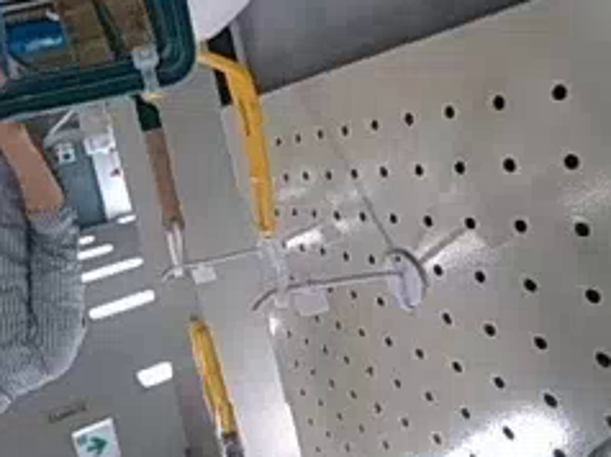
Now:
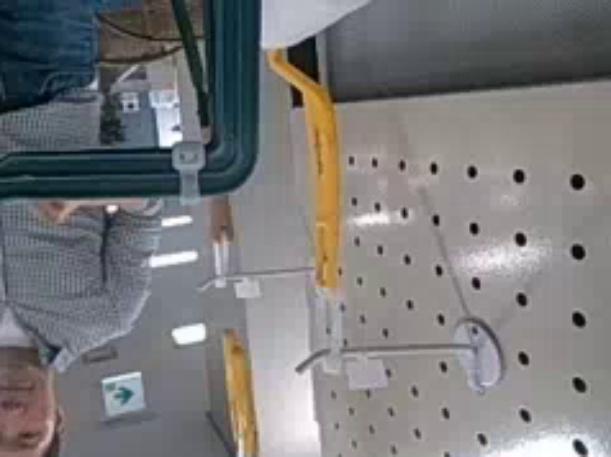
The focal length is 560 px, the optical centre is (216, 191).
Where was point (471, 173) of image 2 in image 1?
[373, 126]
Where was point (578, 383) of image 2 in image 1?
[479, 275]
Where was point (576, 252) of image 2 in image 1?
[459, 169]
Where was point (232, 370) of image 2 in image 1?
[199, 352]
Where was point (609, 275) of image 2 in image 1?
[484, 181]
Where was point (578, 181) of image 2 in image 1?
[450, 110]
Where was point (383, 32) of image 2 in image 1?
[290, 28]
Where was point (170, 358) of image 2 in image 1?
[139, 402]
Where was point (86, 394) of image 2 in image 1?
[56, 451]
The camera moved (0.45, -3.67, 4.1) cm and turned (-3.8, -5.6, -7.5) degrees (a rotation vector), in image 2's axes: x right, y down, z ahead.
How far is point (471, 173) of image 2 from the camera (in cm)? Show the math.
Same point in image 1: (373, 126)
Lens distortion: small
Without the rotation = (373, 126) rotated by (3.8, 5.6, 7.5) degrees = (446, 111)
Parallax in y = 111 - 173 = -62 px
Pixels from centre = 111 - 191 = -80 px
Depth = (focal length · move down - pixels from centre · move ahead) / parallax = (560 · (-3.67) - (-80) · 4.1) / (-62) = (-2055.2 - (-328)) / (-62) = -1727.2 / (-62) = 27.9 cm
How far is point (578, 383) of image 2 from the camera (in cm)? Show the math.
Same point in image 1: (479, 275)
Lens distortion: small
Without the rotation = (479, 275) rotated by (3.8, 5.6, 7.5) degrees = (534, 279)
Parallax in y = 279 - 383 = -104 px
Pixels from centre = 279 - 191 = 88 px
Depth = (focal length · move down - pixels from centre · move ahead) / parallax = (560 · (-3.67) - 88 · 4.1) / (-104) = (-2055.2 - 360.8) / (-104) = -2416 / (-104) = 23.2 cm
